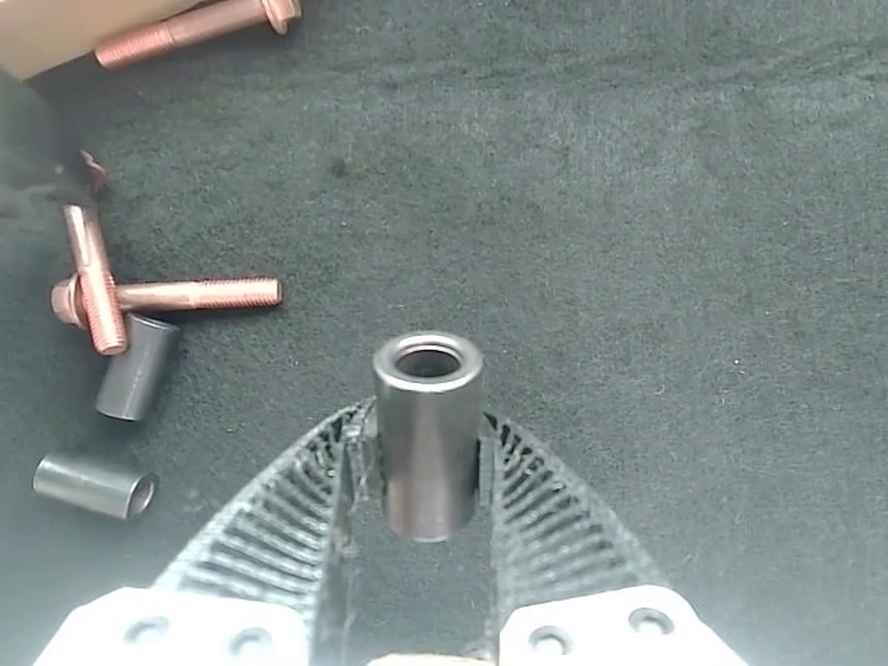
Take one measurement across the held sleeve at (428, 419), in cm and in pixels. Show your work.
True size ≈ 4.1 cm
Endpoints: (428, 332), (428, 541)
Size in the image = 541 - 332 = 209 px
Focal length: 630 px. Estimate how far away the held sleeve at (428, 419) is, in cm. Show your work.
Depth = focal length · true size / size in the image = 630 · 4.1 / 209 = 12.4 cm
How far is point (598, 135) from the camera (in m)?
0.226
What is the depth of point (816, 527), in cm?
21.3
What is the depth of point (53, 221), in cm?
23.5
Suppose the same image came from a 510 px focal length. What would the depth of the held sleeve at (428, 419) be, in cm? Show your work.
Depth = focal length · true size / size in the image = 510 · 4.1 / 209 = 10.0 cm
